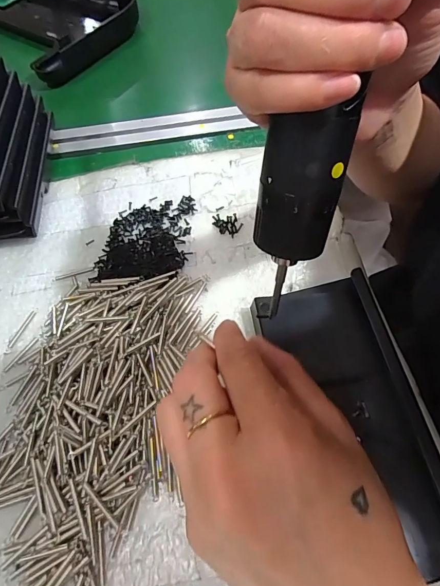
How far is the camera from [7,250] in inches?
12.95

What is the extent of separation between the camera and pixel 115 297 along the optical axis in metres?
0.290

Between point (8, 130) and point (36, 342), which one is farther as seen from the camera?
point (8, 130)

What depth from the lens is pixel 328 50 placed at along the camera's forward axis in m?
0.107

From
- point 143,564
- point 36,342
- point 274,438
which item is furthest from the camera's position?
point 36,342

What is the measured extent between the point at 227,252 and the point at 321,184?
0.592ft

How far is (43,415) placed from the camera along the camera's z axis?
10.03 inches

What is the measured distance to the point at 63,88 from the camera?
0.449 metres

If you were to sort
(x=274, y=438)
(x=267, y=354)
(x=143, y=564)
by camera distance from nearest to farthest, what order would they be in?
1. (x=274, y=438)
2. (x=267, y=354)
3. (x=143, y=564)

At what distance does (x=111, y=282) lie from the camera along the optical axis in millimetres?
300

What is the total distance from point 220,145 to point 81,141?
0.519 feet

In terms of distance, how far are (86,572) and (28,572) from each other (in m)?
0.034

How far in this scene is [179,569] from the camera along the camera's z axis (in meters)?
0.232

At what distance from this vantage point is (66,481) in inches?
9.42

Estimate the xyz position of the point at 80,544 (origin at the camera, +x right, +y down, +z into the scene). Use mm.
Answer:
(-79, 136, 230)

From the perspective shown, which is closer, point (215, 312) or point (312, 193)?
point (312, 193)

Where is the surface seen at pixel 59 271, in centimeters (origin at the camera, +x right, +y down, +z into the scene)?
(-13.8, -2.1, 31.8)

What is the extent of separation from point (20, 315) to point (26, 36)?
0.476 meters

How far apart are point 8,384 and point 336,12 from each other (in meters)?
0.295

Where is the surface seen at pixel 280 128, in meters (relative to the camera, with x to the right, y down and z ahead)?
(0.022, -0.061, 0.132)

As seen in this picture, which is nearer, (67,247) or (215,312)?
(215,312)

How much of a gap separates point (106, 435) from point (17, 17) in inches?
25.98

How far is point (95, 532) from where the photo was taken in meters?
0.234
